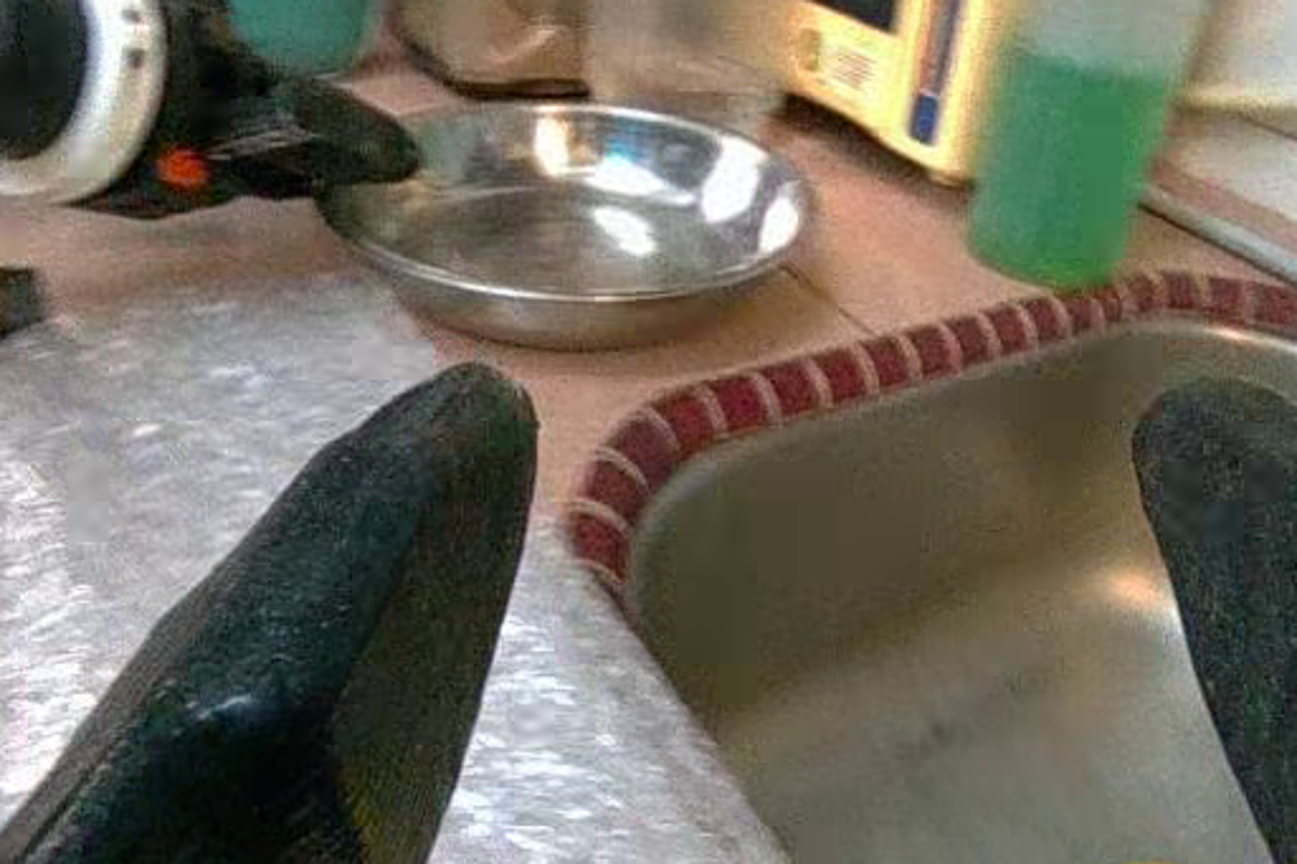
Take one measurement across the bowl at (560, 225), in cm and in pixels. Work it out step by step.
Physical size ~ 14.5 cm
Edge pixels: (327, 219), (801, 233)
Size in the image = sqrt((801 - 327)**2 + (233 - 219)**2) = 474 px
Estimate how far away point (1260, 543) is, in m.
0.077
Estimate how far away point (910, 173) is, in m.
0.463
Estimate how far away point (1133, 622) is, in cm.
43.4
